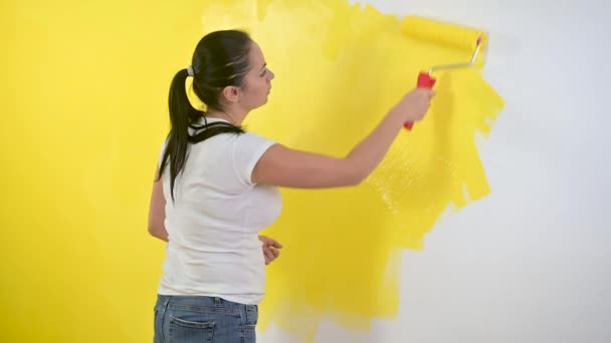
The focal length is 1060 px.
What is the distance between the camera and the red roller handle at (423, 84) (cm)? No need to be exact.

257 cm

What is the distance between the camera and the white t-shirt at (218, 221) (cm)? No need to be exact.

249 cm

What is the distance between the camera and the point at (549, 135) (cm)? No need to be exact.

253 cm

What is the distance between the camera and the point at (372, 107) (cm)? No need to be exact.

276 cm

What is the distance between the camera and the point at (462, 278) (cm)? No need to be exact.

266 cm

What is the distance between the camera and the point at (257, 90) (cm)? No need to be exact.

258 cm

